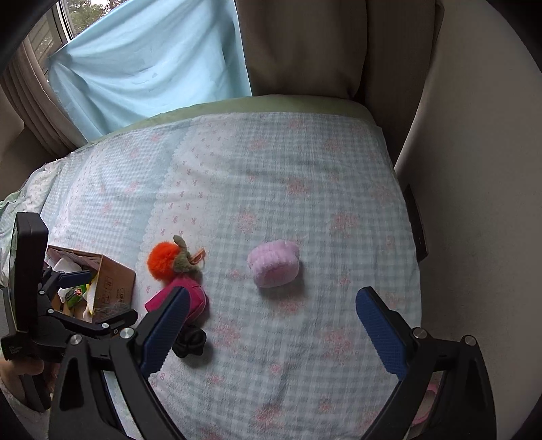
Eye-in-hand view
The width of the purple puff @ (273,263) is 7.2 cm.
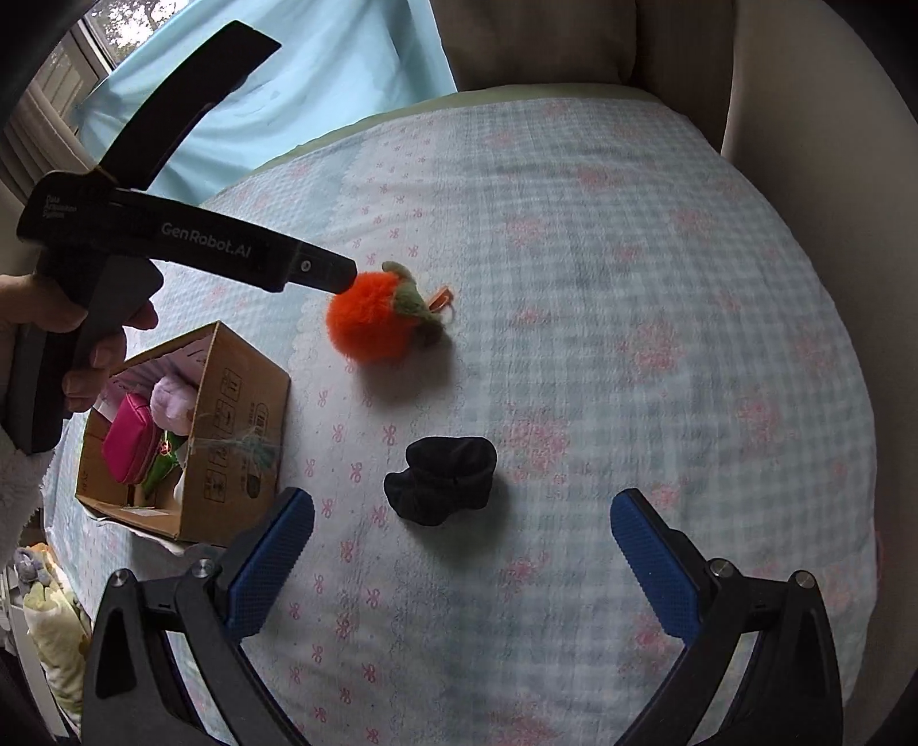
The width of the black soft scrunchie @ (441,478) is 5.3 cm.
